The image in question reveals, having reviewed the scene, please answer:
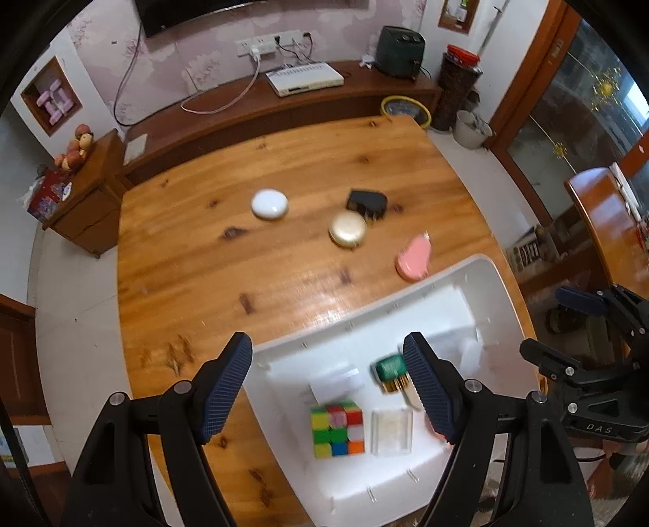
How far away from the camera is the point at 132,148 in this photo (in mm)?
816

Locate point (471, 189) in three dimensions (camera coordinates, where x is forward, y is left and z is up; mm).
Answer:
(1205, -842, 469)

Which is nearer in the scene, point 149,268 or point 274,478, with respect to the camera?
point 274,478

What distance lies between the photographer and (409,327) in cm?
31.1

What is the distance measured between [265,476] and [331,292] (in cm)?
27.0

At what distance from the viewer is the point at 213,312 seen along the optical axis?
12.20 inches

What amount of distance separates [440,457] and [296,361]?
0.805 ft

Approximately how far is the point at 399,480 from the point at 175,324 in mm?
374

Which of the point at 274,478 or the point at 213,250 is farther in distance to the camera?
the point at 213,250

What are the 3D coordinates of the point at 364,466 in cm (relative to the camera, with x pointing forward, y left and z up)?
(24.7, -5.0, -25.3)

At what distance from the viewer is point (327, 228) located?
14.03 inches

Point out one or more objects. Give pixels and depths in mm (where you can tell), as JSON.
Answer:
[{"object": "green-capped bottle", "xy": [390, 368], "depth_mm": 258}, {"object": "clear box", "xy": [392, 430]}, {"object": "colour cube", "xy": [337, 429], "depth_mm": 220}]

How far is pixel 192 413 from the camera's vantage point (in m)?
0.064

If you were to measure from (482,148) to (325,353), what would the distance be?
181.2 centimetres

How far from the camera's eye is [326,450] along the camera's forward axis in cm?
21.1

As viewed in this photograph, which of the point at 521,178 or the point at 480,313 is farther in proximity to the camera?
the point at 521,178

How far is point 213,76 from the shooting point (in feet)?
2.922

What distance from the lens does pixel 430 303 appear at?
322mm
